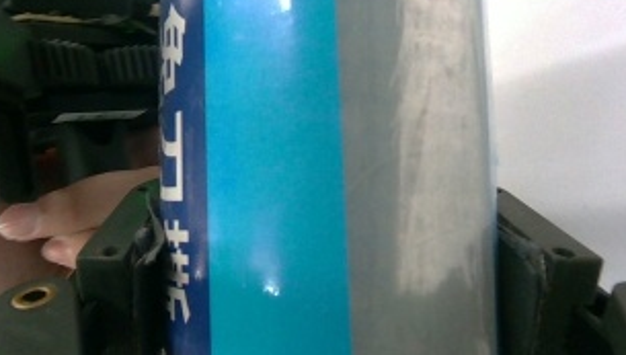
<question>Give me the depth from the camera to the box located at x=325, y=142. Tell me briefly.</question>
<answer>It's 6 cm away.</answer>
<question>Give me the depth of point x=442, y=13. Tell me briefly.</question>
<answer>It's 7 cm away.</answer>
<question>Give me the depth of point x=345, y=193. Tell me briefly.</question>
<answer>It's 6 cm away.</answer>
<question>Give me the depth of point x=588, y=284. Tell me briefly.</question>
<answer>It's 7 cm away.</answer>
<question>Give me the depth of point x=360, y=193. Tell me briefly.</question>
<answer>It's 6 cm away.</answer>
